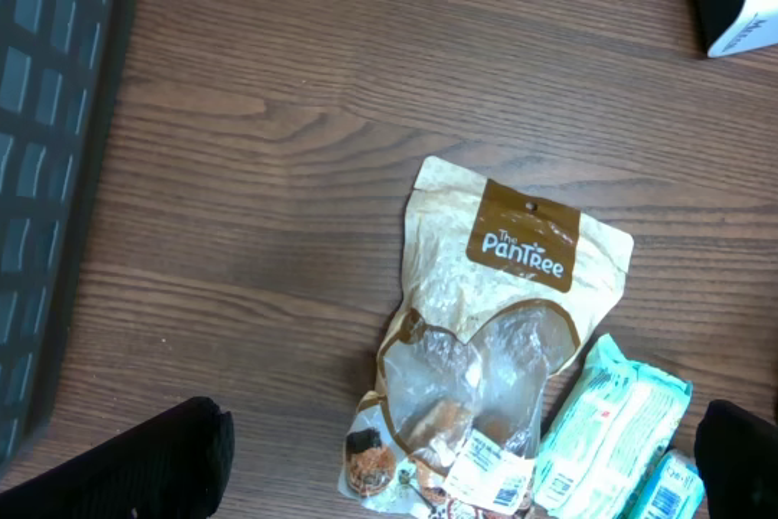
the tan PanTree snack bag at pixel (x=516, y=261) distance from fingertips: 19.8 centimetres
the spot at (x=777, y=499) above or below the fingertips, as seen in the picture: below
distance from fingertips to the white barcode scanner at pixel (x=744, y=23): 32.2 centimetres
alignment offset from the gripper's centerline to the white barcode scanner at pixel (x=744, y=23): right by 18.3 centimetres; up by 7.8 centimetres
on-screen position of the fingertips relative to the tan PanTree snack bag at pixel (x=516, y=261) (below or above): below
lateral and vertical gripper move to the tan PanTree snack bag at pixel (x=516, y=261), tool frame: right by 4.1 centimetres; down by 5.4 centimetres
